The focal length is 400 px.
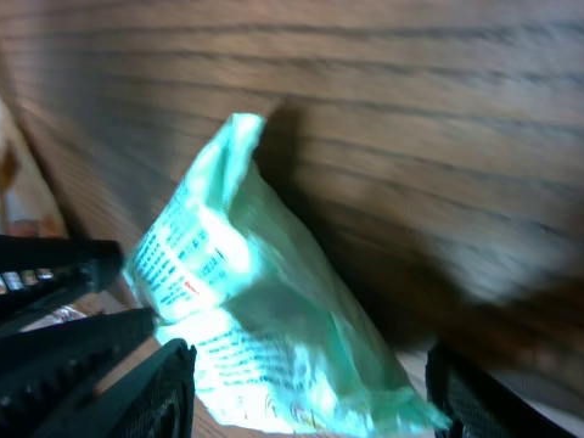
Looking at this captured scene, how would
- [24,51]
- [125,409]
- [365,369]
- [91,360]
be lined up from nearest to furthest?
[125,409]
[365,369]
[91,360]
[24,51]

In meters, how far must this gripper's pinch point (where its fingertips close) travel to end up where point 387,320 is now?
0.020

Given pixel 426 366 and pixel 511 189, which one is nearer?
pixel 511 189

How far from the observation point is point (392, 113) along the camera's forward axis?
75 mm

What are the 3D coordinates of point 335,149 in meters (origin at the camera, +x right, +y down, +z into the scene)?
(0.010, -0.016, 0.088)

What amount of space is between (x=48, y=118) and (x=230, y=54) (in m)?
0.132

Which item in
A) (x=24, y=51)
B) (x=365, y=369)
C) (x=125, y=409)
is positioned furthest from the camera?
(x=24, y=51)

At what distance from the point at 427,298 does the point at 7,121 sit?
0.212 meters

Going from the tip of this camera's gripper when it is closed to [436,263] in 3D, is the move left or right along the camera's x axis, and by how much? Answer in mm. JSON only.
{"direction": "right", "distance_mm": 24}

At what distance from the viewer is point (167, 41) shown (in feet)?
0.358

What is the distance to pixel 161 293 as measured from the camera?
0.418 ft

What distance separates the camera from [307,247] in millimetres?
94

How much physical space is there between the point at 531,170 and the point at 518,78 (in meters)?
0.015

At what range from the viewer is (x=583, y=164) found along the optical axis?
0.187ft

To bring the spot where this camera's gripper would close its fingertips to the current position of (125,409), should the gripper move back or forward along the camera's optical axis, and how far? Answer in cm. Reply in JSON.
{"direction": "back", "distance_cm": 3.0}

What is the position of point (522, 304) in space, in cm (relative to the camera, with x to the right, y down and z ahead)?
(4.5, 1.7, 7.3)

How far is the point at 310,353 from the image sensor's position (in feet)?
0.301

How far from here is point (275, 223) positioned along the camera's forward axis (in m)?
0.093

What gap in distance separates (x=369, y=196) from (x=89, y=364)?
113 mm

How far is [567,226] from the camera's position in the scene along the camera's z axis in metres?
0.062

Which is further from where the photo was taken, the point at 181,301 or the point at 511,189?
the point at 181,301

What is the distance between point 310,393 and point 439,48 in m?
0.080

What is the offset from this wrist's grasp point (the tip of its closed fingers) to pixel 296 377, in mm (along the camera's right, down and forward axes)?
(-6, 5, 3)

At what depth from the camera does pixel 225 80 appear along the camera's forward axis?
10.1cm

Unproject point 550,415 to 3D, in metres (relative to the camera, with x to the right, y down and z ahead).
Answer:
(0.055, 0.042, 0.079)

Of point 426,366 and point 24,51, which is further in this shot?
point 24,51

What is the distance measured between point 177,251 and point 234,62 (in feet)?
0.167
